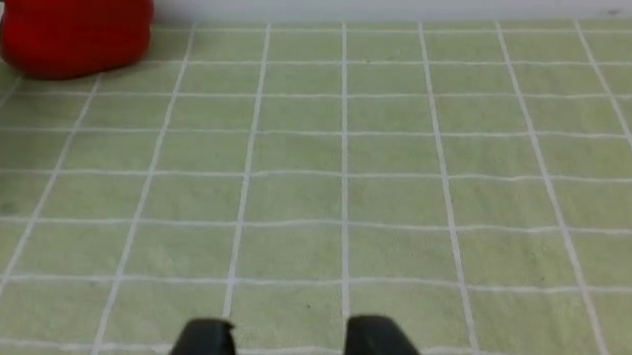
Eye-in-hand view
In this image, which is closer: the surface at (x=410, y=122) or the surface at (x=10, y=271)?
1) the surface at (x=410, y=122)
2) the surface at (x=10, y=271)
2) the surface at (x=10, y=271)
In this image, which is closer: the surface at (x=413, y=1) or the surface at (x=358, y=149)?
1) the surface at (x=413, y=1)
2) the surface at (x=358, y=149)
2) the surface at (x=358, y=149)
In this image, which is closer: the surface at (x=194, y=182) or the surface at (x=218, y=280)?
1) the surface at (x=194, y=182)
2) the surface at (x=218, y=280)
2) the surface at (x=218, y=280)
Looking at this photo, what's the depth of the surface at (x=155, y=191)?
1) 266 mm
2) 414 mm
2) 414 mm
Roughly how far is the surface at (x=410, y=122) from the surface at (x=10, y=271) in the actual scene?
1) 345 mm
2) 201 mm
2) 201 mm
